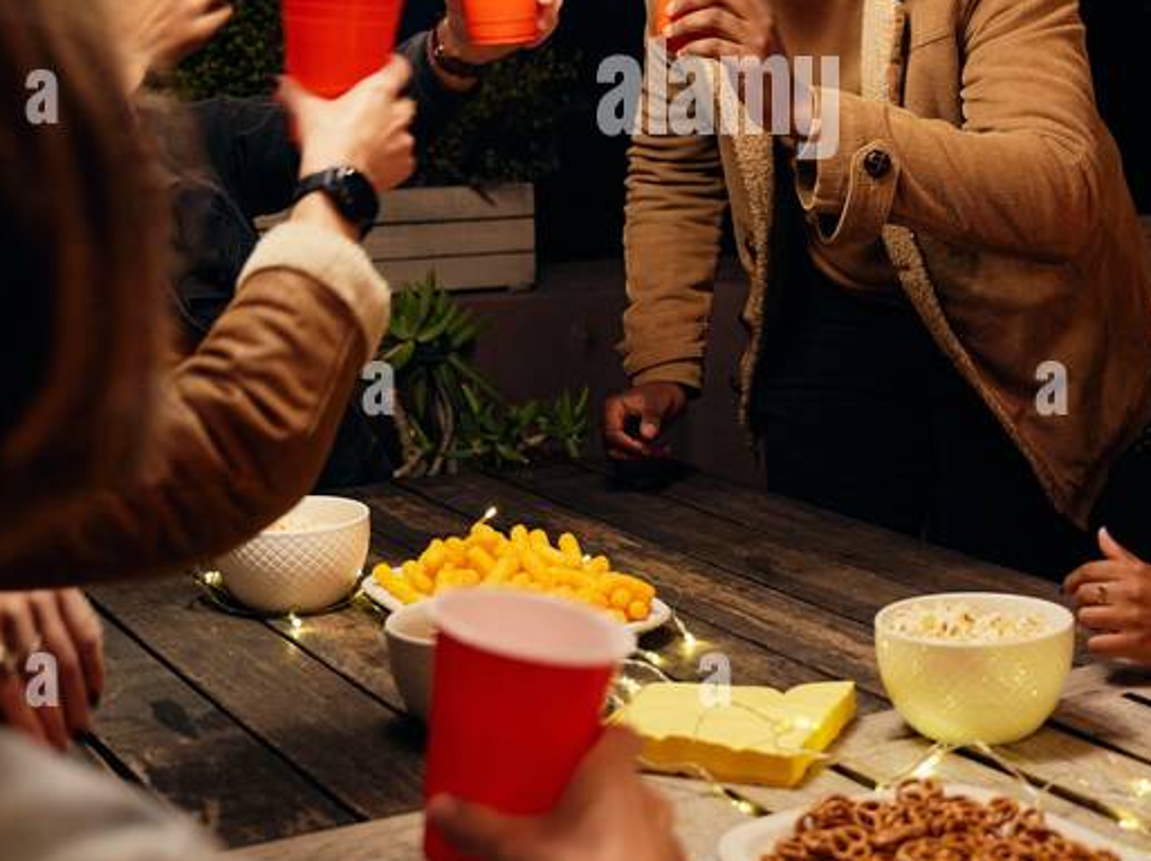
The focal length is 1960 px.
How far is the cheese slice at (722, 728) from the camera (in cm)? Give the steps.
Edges: (616, 719), (855, 719)
Physical size ~ 21.5 cm
Apparent size = 855 - 616 = 239 px
Distance from the camera = focal length * physical size / apparent size = 1960 * 21.5 / 239 = 176.3 cm
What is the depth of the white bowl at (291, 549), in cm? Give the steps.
Edges: (232, 602), (368, 507)
Physical size ~ 19.3 cm
Apparent size = sqrt((368 - 232)**2 + (602 - 507)**2) = 166 px
Distance from the camera = focal length * physical size / apparent size = 1960 * 19.3 / 166 = 227.9 cm
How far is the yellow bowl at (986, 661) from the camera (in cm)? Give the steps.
Edges: (875, 662), (1074, 662)
Physical size ~ 17.9 cm
Apparent size = 1074 - 875 = 199 px
Distance from the camera = focal length * physical size / apparent size = 1960 * 17.9 / 199 = 176.3 cm
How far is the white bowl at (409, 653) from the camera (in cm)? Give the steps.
Edges: (427, 597), (426, 723)
Physical size ~ 11.7 cm
Apparent size = sqrt((427 - 426)**2 + (723 - 597)**2) = 126 px
Distance from the camera = focal length * physical size / apparent size = 1960 * 11.7 / 126 = 182.0 cm
